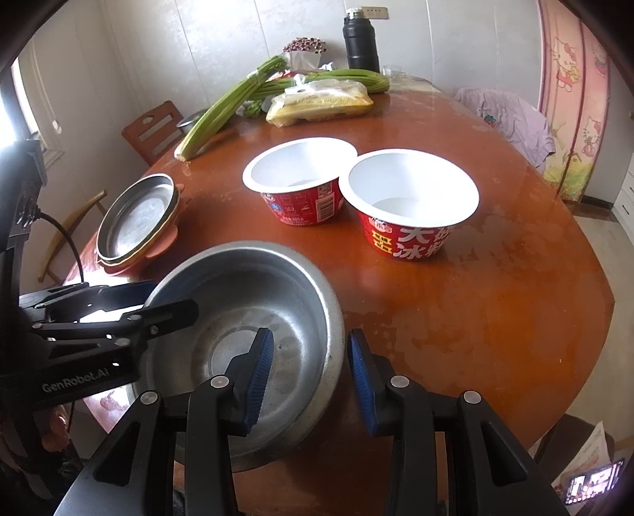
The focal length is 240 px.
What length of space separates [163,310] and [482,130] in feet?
1.841

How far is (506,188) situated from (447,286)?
0.192 metres

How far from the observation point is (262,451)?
0.081 m

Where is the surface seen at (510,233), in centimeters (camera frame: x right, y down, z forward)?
(19.6, -3.8, 18.2)

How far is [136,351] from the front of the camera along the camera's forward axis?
0.083m

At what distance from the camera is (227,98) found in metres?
0.434

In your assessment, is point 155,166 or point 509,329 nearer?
point 509,329

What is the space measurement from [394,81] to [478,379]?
954mm

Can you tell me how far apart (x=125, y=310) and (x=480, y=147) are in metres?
0.514

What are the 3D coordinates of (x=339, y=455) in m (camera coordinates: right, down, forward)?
(0.016, 0.106, 0.112)

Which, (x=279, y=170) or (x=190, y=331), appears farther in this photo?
(x=279, y=170)

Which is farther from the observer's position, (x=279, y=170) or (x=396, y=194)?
(x=279, y=170)

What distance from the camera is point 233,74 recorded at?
35.07 inches

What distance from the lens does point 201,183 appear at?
348mm

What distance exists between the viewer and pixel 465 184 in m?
0.158

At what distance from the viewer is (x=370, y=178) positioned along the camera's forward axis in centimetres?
20.1

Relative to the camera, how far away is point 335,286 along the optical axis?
0.185m

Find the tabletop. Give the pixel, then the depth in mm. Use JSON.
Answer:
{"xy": [495, 317], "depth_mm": 141}
